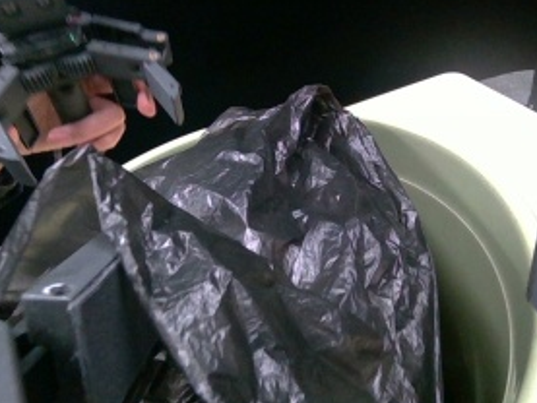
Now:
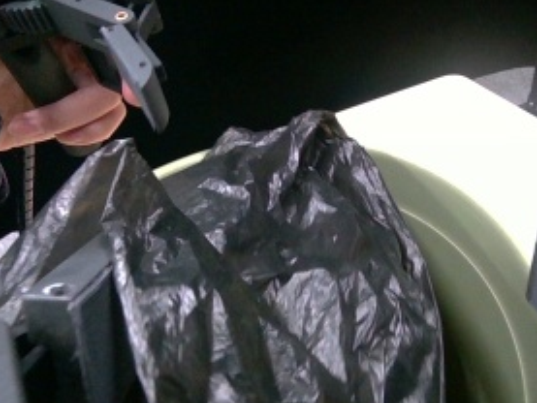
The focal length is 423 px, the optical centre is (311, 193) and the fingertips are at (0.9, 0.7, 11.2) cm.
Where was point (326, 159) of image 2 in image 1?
[323, 131]
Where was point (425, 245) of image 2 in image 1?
[423, 208]
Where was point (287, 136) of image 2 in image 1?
[287, 109]
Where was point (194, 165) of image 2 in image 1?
[201, 142]
